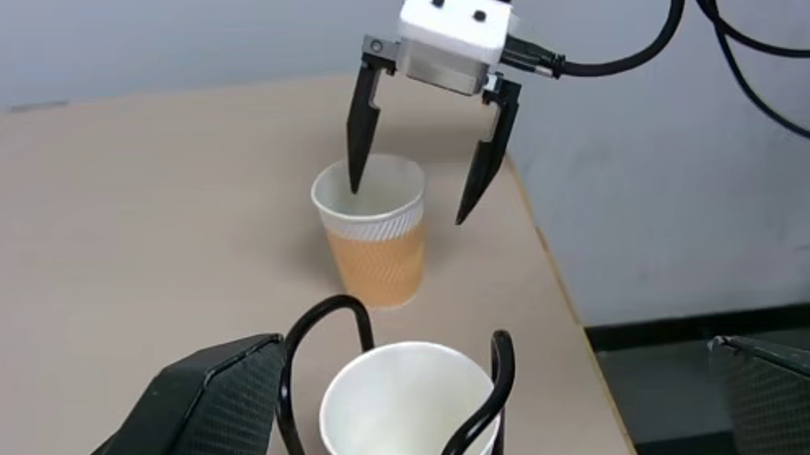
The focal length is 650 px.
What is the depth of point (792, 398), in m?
0.08
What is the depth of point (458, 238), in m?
0.49
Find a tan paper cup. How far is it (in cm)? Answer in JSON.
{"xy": [375, 232], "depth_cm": 39.1}
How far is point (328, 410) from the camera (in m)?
0.27
